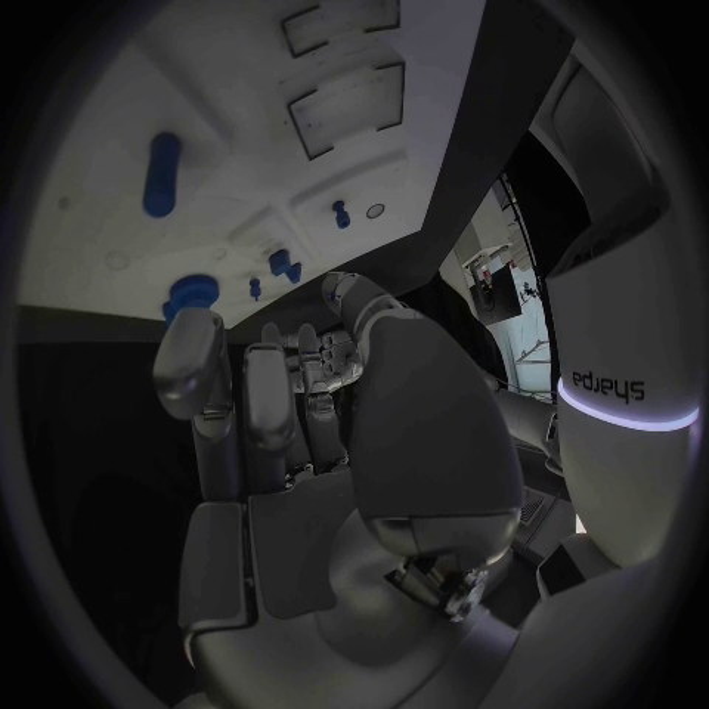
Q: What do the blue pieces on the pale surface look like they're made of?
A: They look like they're made of plastic.
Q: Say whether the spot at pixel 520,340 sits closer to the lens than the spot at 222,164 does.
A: Nope
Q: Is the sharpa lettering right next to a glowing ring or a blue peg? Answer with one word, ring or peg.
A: Ring
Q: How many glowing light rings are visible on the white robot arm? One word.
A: One
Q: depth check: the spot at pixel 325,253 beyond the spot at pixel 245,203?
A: Yep
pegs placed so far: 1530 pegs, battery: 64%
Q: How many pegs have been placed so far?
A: 1530 pegs have been placed so far.
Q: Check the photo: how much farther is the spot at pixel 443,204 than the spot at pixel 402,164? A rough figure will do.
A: 9cm
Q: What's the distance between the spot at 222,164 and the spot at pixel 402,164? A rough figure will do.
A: 15cm
